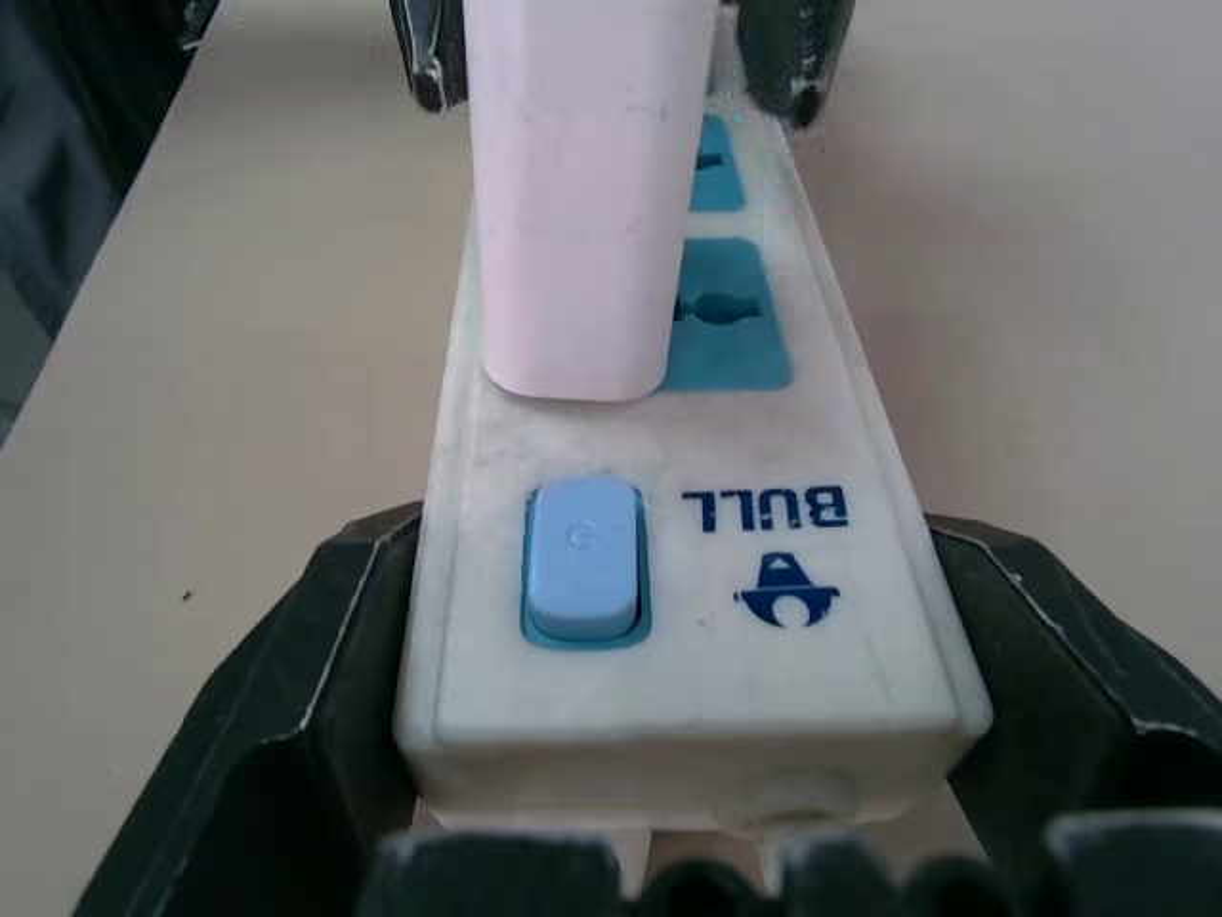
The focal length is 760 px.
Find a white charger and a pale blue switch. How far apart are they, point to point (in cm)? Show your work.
White charger: at (579, 191), depth ≈ 7.2 cm
Pale blue switch: at (583, 556), depth ≈ 7.6 cm
Difference in the image plane ≈ 3.5 cm
Depth difference = 7.6 − 7.2 = 0.4 cm
Distance = √(difference in the image plane² + depth difference²) = √(3.5² + 0.4²) = 3.5 cm
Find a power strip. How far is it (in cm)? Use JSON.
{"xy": [657, 574], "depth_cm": 7.8}
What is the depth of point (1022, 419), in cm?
13.4
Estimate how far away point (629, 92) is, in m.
0.07
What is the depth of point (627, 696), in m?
0.07
